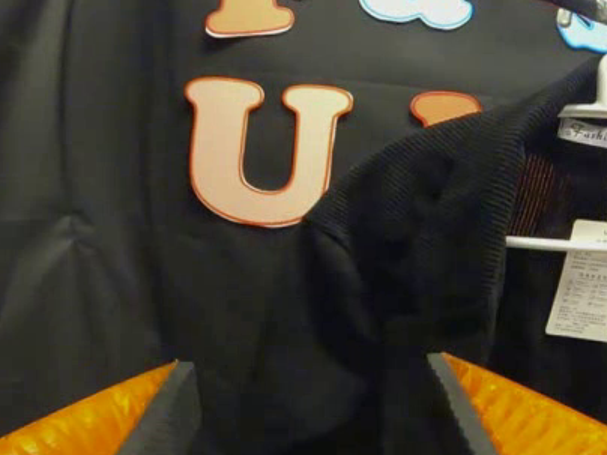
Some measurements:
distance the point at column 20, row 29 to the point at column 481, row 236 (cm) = 88.3
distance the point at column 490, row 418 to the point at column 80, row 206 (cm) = 95.8
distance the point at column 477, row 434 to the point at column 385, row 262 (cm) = 23.0
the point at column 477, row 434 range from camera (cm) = 10.2
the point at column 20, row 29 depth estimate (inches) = 28.1
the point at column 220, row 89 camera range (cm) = 86.0
